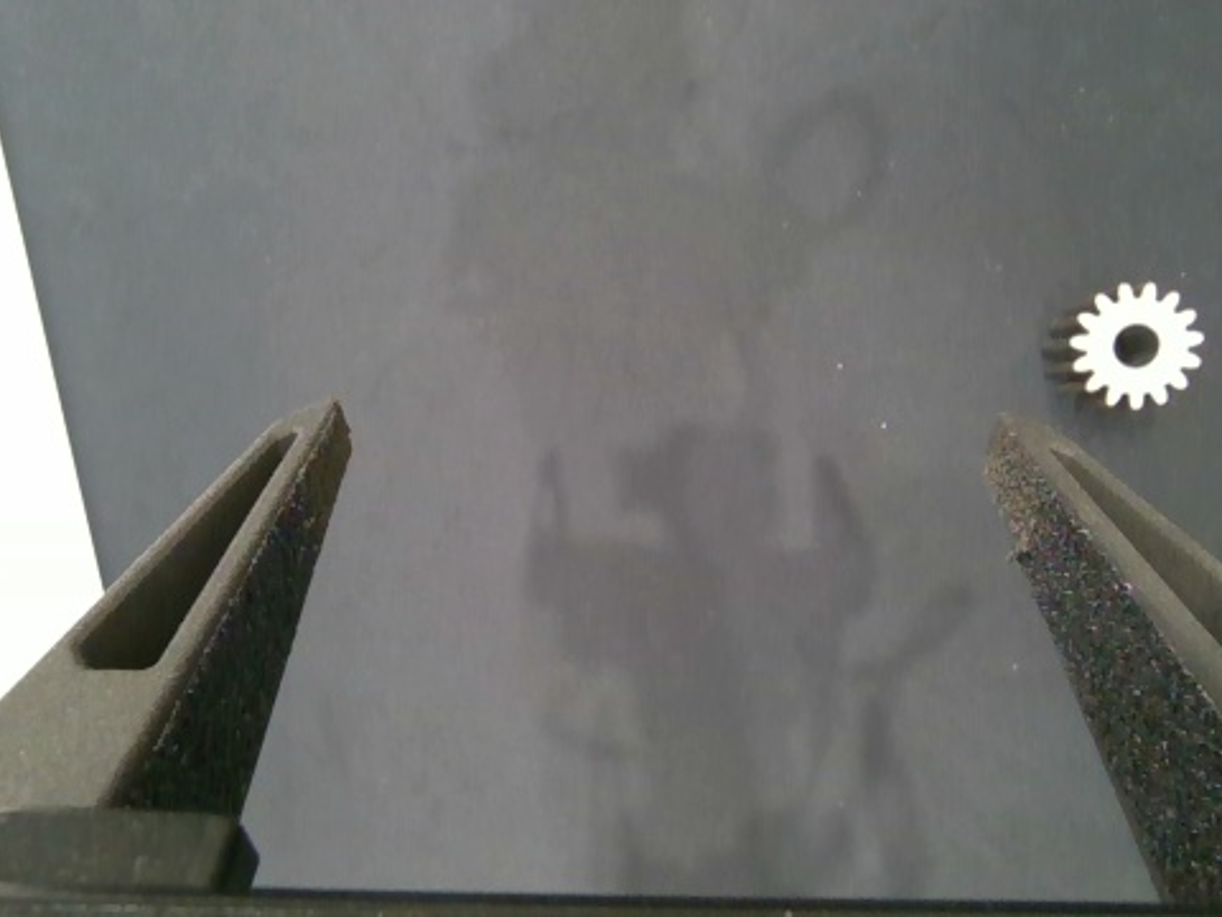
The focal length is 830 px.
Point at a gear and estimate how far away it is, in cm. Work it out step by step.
Location: (1126, 340)
Edge pixels: (1082, 388), (1179, 310)
Size in pixels = sqrt((1179 - 1082)**2 + (388 - 310)**2) = 124 px
True size ~ 4.1 cm
Depth = focal length * true size / size in pixels = 830 * 4.1 / 124 = 27.4 cm
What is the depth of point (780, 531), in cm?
32.4
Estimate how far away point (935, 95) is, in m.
0.31
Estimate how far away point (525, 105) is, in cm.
32.3
